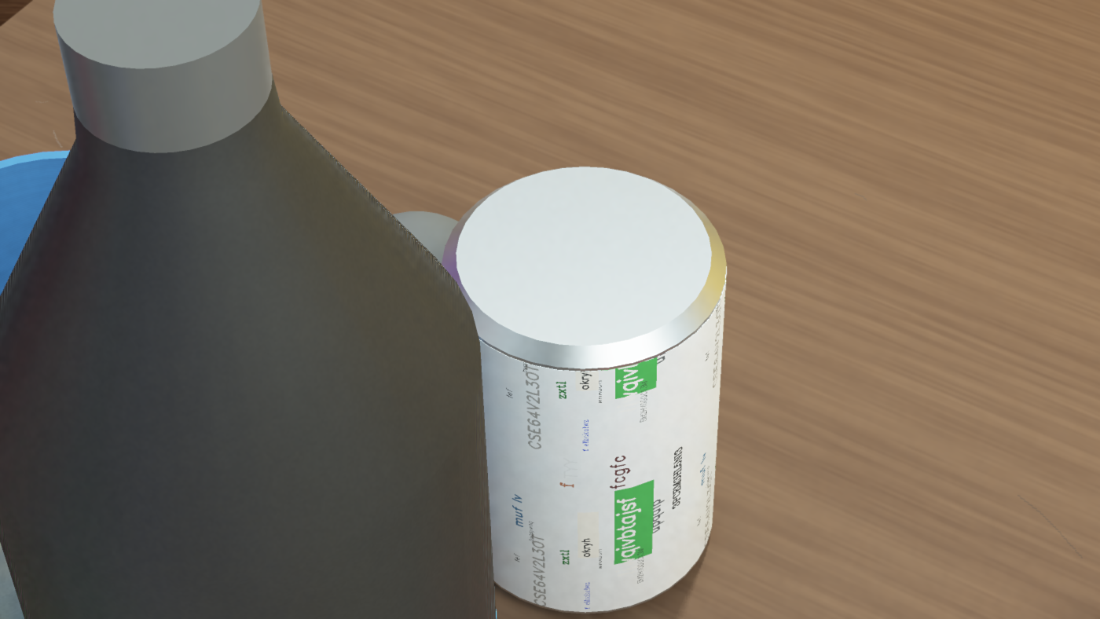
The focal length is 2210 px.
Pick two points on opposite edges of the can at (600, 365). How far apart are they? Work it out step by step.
Actual span ≈ 12.6 cm
Opposite edges: (568, 168), (640, 603)
Span in the image = √((640 − 568)² + (603 − 168)²) = 441 px
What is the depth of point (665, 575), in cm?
61.9
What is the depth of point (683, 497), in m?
0.601
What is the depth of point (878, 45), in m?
0.799
